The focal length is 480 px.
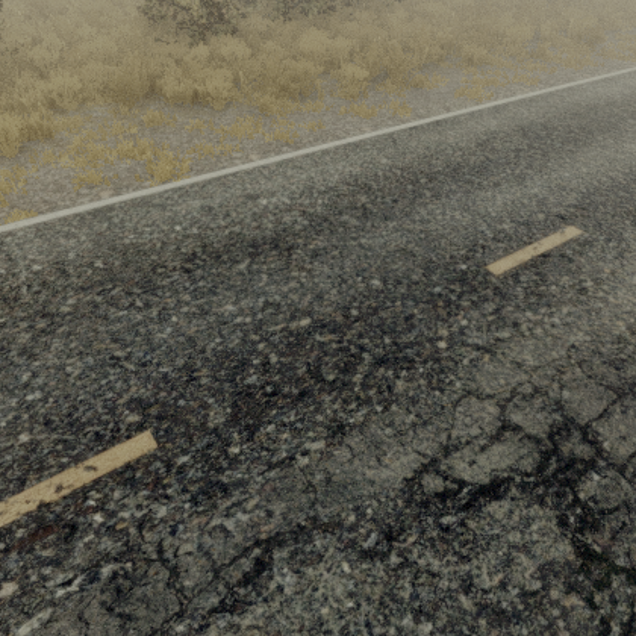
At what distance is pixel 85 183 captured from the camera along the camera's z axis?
6699 millimetres

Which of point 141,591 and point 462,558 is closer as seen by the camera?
point 141,591

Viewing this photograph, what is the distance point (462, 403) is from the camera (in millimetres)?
4314

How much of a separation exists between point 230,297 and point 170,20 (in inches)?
388

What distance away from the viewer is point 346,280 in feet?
17.5

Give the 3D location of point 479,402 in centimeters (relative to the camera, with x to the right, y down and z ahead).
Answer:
(141, 74, 434)

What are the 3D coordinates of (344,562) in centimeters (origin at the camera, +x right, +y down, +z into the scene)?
(17, 165, 329)

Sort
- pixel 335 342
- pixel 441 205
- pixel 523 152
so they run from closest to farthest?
pixel 335 342, pixel 441 205, pixel 523 152

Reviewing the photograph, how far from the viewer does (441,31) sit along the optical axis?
536 inches

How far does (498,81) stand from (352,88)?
3.71m

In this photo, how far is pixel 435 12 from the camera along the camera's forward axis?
14306 millimetres

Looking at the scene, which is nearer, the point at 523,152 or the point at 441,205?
the point at 441,205

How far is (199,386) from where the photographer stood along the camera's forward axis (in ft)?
13.6

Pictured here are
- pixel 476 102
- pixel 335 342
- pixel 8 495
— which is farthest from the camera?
pixel 476 102

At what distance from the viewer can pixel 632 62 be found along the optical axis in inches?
521

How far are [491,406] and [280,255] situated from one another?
9.02ft

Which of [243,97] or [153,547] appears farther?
[243,97]

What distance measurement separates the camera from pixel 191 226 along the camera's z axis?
5855 mm

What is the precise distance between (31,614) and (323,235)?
14.7 feet

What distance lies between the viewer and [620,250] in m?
6.25

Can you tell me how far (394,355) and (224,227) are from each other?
2678mm

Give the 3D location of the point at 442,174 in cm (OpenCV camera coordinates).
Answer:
(186, -215, 731)

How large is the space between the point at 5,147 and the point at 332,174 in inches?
188
